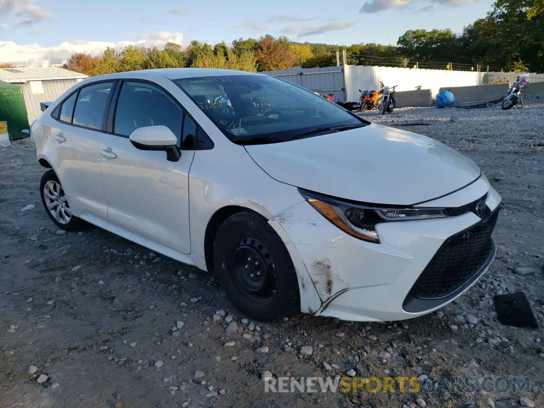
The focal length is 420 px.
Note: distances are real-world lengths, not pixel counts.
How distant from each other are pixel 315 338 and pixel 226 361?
0.57m

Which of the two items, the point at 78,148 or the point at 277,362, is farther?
the point at 78,148

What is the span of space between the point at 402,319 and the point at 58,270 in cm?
304

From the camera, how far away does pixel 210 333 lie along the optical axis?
9.10ft

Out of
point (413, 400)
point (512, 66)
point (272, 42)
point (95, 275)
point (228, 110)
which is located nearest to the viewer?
point (413, 400)

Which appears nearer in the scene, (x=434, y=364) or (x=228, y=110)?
(x=434, y=364)

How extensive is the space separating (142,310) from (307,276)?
142cm

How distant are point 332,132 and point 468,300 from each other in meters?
1.52

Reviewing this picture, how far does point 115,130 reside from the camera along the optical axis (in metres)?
3.59

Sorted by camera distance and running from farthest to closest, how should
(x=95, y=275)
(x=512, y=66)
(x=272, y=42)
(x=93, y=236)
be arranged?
(x=272, y=42) → (x=512, y=66) → (x=93, y=236) → (x=95, y=275)

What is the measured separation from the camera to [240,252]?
8.93 feet

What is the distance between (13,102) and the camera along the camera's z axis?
16.1 metres

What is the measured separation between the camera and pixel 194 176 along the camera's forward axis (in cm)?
284

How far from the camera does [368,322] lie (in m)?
2.72

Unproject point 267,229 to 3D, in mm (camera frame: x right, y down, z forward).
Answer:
(-25, 149, 2463)

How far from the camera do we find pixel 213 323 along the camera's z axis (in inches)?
113

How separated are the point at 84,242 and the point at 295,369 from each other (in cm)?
302

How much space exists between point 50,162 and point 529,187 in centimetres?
563

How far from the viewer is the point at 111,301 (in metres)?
3.28

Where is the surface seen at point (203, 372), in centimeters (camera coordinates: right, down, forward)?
(-39, 96, 241)

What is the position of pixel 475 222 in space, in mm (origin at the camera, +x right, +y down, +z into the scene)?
(1139, 106, 2377)

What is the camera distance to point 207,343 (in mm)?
2674

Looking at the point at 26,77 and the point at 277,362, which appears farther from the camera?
the point at 26,77
